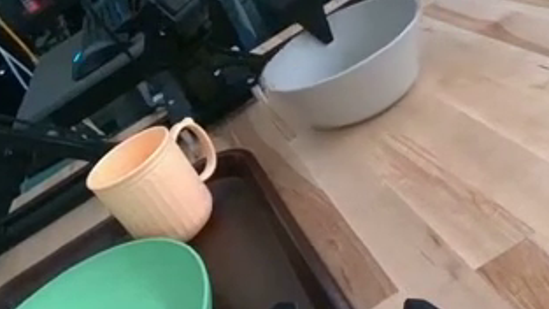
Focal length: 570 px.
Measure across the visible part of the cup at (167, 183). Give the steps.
Real size ~ 11.2 cm
Endpoints: (128, 139), (204, 224)
Apparent size = sqrt((204 - 128)**2 + (224 - 139)**2) = 114 px
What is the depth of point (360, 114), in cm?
55.4
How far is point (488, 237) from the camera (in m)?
0.36
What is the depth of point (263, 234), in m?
0.48
